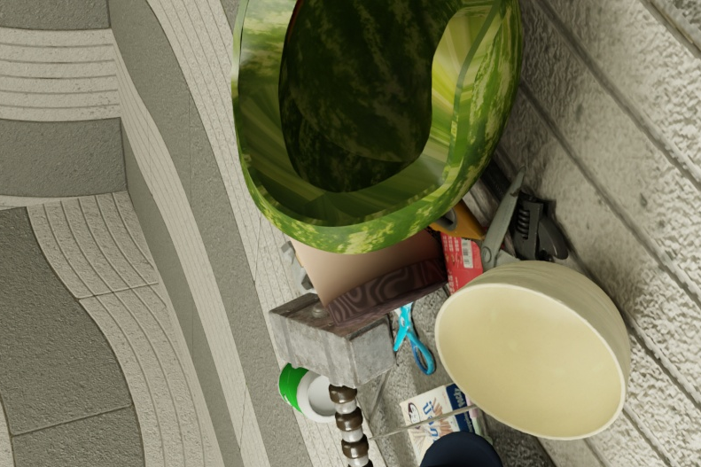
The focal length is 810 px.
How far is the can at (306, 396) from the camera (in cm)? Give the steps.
Endpoints: (278, 382), (334, 406)
Actual size ≈ 9.5 cm
Apparent size = sqrt((334 - 278)^2 + (406 - 382)^2) = 61 px
Depth = focal length * actual size / apparent size = 810 * 9.5 / 61 = 126.1 cm
